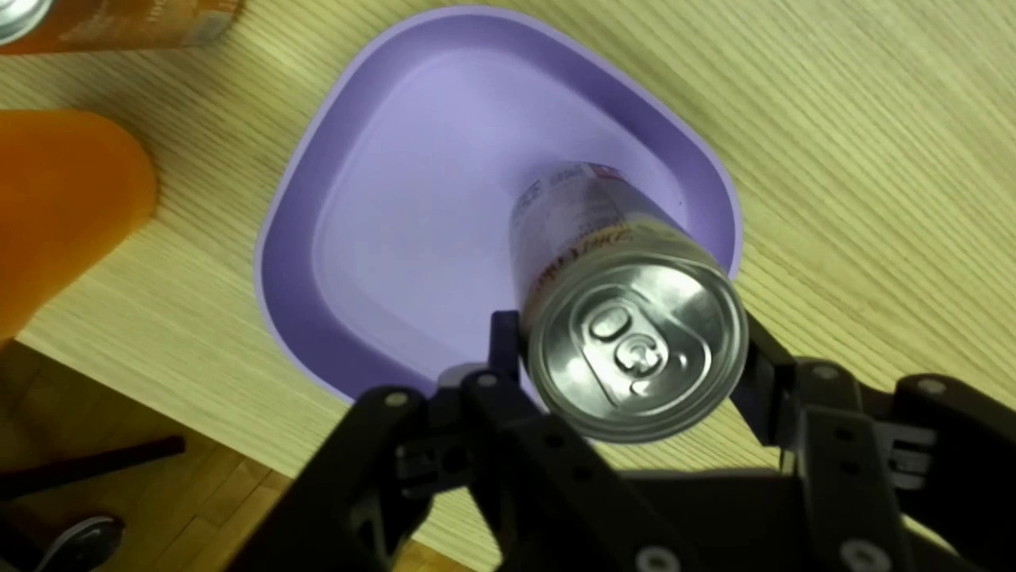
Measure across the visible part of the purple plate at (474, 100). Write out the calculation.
True size ≈ 18.0 cm
Opposite edges: (254, 270), (667, 108)
Size in the image = √((667 - 254)² + (270 - 108)²) = 444 px
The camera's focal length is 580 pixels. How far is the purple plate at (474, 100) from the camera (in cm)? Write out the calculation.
Distance from the camera = focal length × true size / size in the image = 580 × 18.0 / 444 = 23.5 cm
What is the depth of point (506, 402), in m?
0.115
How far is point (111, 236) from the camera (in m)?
0.228
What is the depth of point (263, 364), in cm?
29.8
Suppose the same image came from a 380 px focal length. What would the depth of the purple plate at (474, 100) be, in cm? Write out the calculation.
Distance from the camera = focal length × true size / size in the image = 380 × 18.0 / 444 = 15.4 cm
